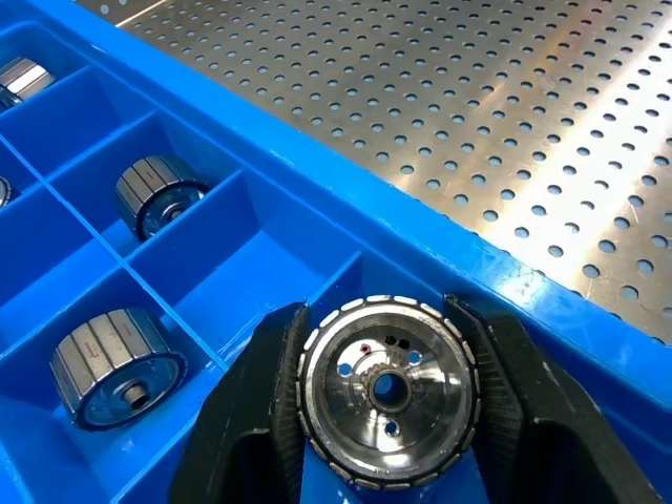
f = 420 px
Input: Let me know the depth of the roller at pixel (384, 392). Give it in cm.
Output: 9.2
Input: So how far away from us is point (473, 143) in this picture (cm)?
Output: 21.3
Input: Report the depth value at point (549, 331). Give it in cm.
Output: 9.3
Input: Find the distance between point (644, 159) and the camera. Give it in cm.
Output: 20.1
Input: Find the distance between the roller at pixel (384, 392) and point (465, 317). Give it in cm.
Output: 2.6
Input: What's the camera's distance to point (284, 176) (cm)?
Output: 13.9
